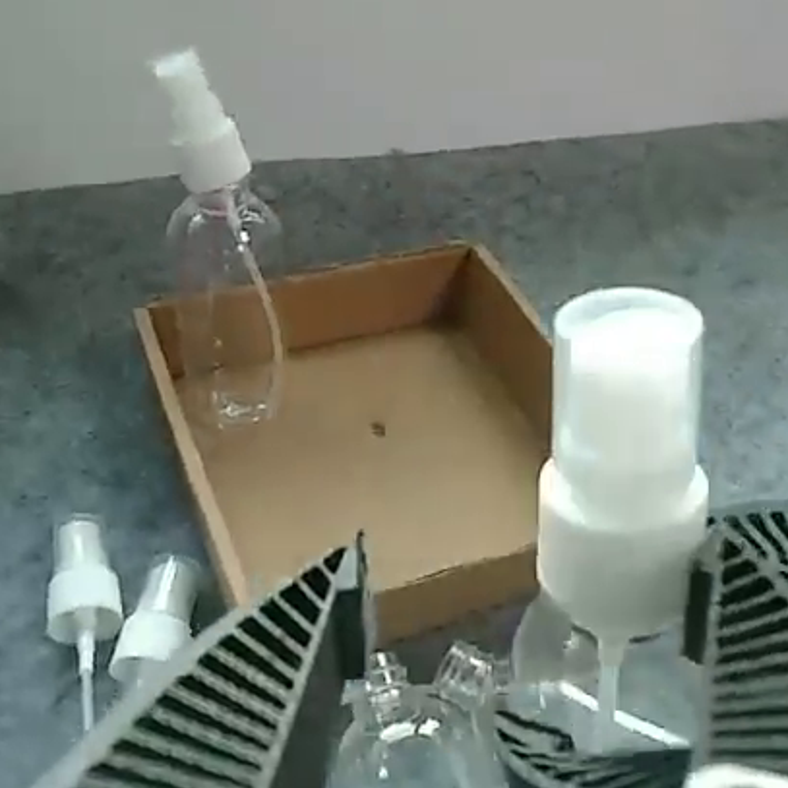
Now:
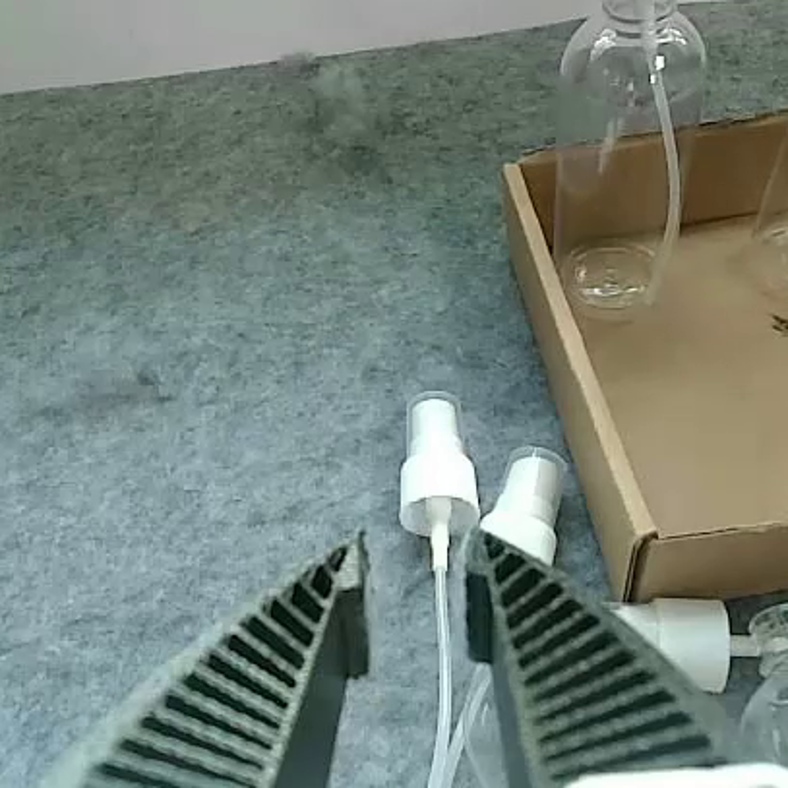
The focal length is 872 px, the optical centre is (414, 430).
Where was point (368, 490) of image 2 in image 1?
[19, 610]
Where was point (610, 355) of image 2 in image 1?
[240, 465]
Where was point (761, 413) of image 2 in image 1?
[361, 503]
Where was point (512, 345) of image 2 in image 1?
[155, 463]
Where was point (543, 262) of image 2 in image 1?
[166, 393]
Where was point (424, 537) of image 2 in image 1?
[72, 645]
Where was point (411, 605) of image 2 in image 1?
[63, 708]
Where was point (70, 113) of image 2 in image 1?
out of view
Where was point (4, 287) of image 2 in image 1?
out of view
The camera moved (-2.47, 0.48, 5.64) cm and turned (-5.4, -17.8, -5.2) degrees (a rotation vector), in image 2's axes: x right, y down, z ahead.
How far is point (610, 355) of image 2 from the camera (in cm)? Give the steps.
Same point in image 1: (240, 465)
Lens distortion: small
Without the rotation = (240, 465) rotated by (5.4, 17.8, 5.2) degrees = (515, 379)
Shift in x = 515 - 610 = -95 px
Pixels from centre = 515 - 414 = 101 px
Depth = (focal length * move right - pixels from centre * move ahead) / shift = (872 * (-2.47) - 101 * 5.64) / (-95) = (-2153.84 - 569.64) / (-95) = -2723.48 / (-95) = 28.7 cm
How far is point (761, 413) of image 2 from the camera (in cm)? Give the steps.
Same point in image 1: (361, 503)
Lens distortion: small
Without the rotation = (361, 503) rotated by (5.4, 17.8, 5.2) degrees = (633, 428)
Shift in x = 633 - 761 = -128 px
Pixels from centre = 633 - 414 = 219 px
Depth = (focal length * move right - pixels from centre * move ahead) / shift = (872 * (-2.47) - 219 * 5.64) / (-128) = (-2153.84 - 1235.16) / (-128) = -3389 / (-128) = 26.5 cm
